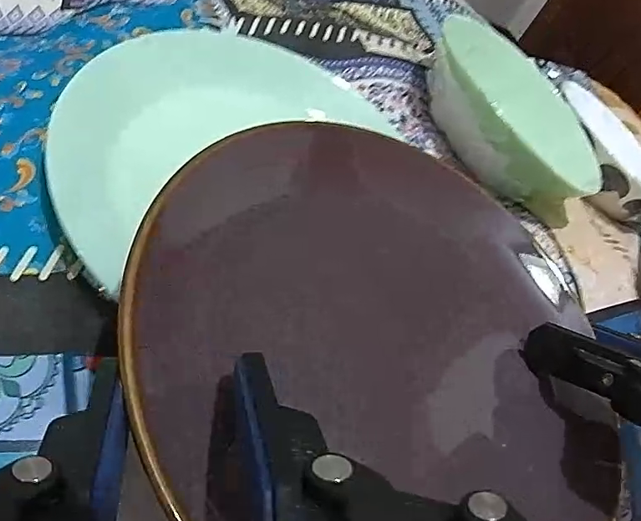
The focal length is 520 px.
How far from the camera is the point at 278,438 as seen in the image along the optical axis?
89mm

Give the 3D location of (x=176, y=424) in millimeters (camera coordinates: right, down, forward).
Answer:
(-30, 37, 106)

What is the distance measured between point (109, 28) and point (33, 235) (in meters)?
0.140

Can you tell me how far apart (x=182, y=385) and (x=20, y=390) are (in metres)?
0.060

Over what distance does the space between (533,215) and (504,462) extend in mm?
179

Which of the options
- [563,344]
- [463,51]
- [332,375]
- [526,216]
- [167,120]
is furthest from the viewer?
[463,51]

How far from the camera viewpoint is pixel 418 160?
0.681 feet

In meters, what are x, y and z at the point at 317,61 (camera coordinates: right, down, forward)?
(0.003, -0.116, 0.289)

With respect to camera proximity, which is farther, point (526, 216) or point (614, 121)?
point (614, 121)

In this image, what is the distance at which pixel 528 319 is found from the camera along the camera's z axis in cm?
20.5

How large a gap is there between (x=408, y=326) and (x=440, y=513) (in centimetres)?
9.6

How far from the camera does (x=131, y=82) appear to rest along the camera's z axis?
0.205 metres

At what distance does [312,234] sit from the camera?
166 mm

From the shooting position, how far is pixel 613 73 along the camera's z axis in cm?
182.7

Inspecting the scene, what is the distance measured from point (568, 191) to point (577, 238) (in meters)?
0.056

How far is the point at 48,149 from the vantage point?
0.526 feet

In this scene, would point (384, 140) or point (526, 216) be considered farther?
point (526, 216)

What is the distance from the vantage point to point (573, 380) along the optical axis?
178 mm

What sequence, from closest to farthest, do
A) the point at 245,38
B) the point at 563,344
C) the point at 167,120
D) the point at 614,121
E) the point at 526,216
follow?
the point at 563,344 → the point at 167,120 → the point at 245,38 → the point at 526,216 → the point at 614,121

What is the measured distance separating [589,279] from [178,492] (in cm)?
27.4

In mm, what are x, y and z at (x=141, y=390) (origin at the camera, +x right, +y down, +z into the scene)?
(-36, 28, 101)

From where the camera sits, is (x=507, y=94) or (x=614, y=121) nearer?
(x=507, y=94)

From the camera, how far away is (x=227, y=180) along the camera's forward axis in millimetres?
152
